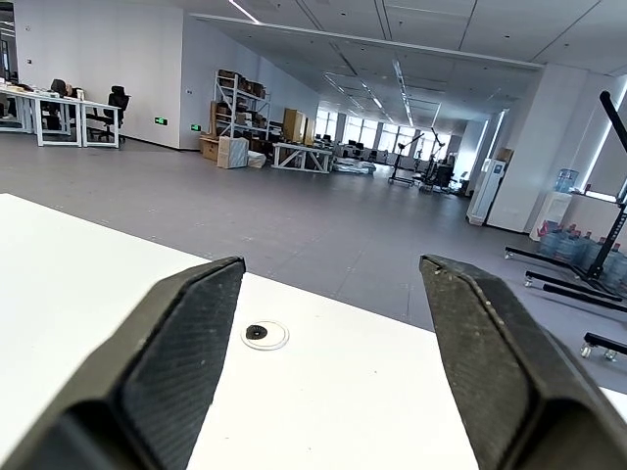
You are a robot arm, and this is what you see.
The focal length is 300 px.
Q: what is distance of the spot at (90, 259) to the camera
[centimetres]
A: Estimated at 44.1 cm.
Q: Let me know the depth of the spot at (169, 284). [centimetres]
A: About 7.3 cm from the camera.
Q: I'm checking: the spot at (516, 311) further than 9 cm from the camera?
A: No
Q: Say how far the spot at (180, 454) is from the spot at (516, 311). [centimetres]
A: It's about 8.7 cm.
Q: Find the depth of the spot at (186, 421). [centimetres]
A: Its depth is about 7.4 cm.
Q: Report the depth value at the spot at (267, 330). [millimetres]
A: About 376 mm.
